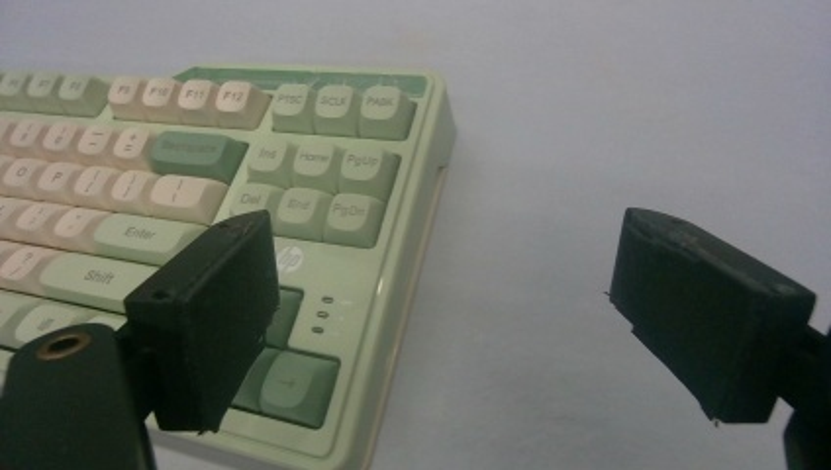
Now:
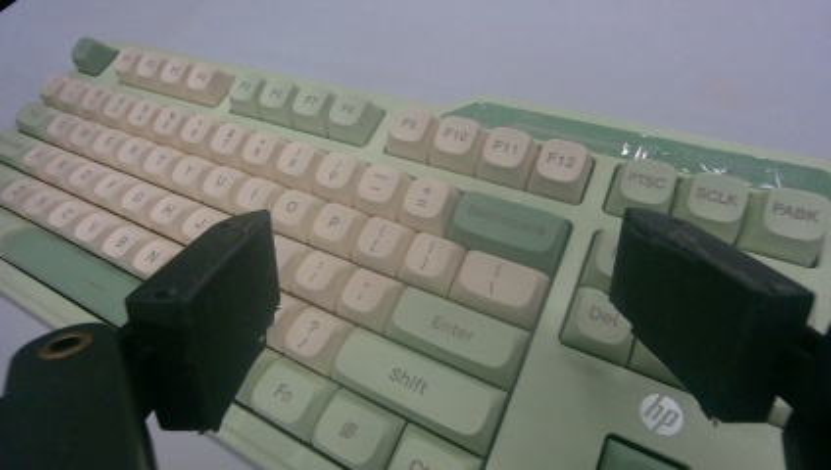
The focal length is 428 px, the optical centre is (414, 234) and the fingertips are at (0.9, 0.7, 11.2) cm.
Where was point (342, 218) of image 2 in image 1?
[65, 172]
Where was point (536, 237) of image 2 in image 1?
[208, 155]
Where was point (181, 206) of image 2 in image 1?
out of view
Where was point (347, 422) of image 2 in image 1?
[46, 319]
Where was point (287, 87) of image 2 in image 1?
[23, 76]
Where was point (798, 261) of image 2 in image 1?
[395, 137]
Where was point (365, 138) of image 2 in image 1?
[97, 110]
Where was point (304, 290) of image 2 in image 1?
[24, 232]
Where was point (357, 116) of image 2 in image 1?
[82, 90]
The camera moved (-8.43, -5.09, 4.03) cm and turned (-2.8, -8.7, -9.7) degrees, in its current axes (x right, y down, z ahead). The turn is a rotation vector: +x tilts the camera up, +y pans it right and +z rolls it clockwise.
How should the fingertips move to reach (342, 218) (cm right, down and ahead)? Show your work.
In image 1: (65, 172)
Lens distortion: small
Without the rotation = (65, 172) rotated by (2.8, 8.7, 9.7) degrees = (174, 110)
Shift in x = 174 - 342 = -168 px
Pixels from centre = 174 - 414 = -240 px
Depth = (focal length * move right - pixels from centre * move ahead) / shift = (428 * (-8.43) - (-240) * 4.03) / (-168) = (-3608.04 - (-967.2)) / (-168) = -2640.84 / (-168) = 15.7 cm
Right of the camera = (x - centre x) * depth / focal length = (342 - 414) * 15.7 / 428 = -2.6 cm
Down from the camera = (y - centre y) * depth / focal length = (218 - 234) * 15.7 / 428 = -0.6 cm
Offset = (right, down, depth) - fingertips = (-2.6, -0.6, 15.7) - (0.9, 0.7, 11.2) = (-3.5, -1.3, 4.5) cm
Would closing now pinch that exact spot? no
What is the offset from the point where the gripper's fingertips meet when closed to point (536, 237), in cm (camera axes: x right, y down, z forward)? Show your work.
In image 1: (208, 155)
Lens distortion: small
Without the rotation = (208, 155) rotated by (2.8, 8.7, 9.7) degrees = (298, 111)
Shift in x = 298 - 536 = -238 px
Pixels from centre = 298 - 414 = -116 px
Depth = (focal length * move right - pixels from centre * move ahead) / shift = (428 * (-8.43) - (-116) * 4.03) / (-238) = (-3608.04 - (-467.48)) / (-238) = -3140.56 / (-238) = 13.2 cm
Right of the camera = (x - centre x) * depth / focal length = (536 - 414) * 13.2 / 428 = 3.8 cm
Down from the camera = (y - centre y) * depth / focal length = (237 - 234) * 13.2 / 428 = 0.1 cm
Offset = (right, down, depth) - fingertips = (3.8, 0.1, 13.2) - (0.9, 0.7, 11.2) = (2.9, -0.6, 2.0) cm
Would closing now pinch that exact spot? no
